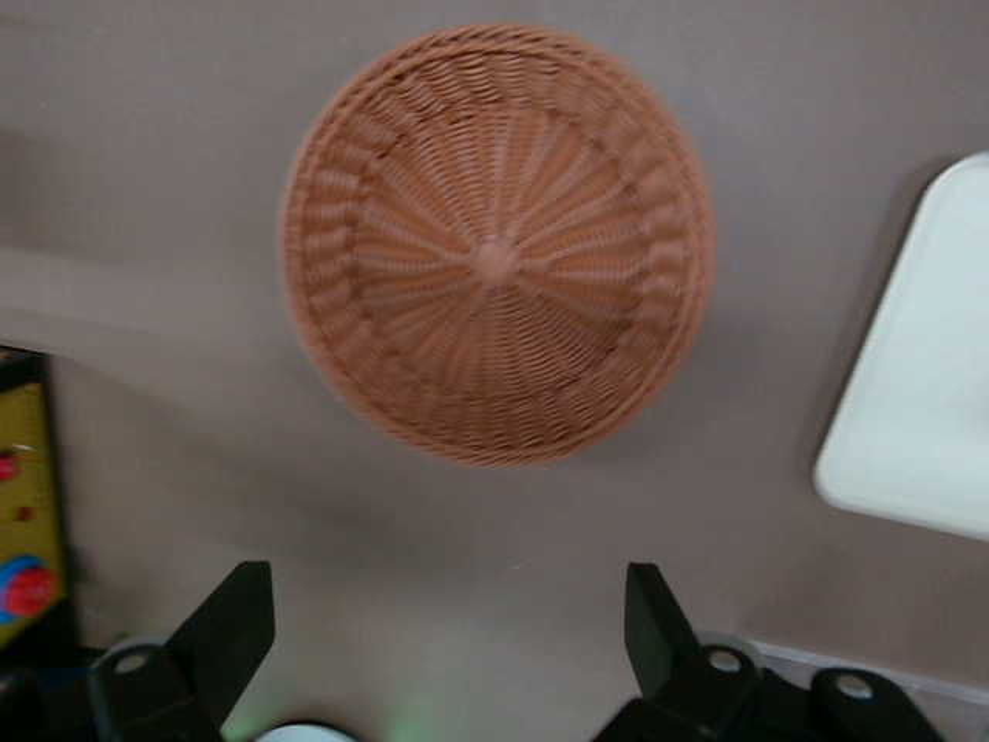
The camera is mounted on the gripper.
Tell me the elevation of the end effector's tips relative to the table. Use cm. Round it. 32
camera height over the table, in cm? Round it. 46
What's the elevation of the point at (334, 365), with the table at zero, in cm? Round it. 5
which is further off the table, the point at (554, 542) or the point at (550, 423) point at (550, 423)
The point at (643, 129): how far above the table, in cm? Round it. 4
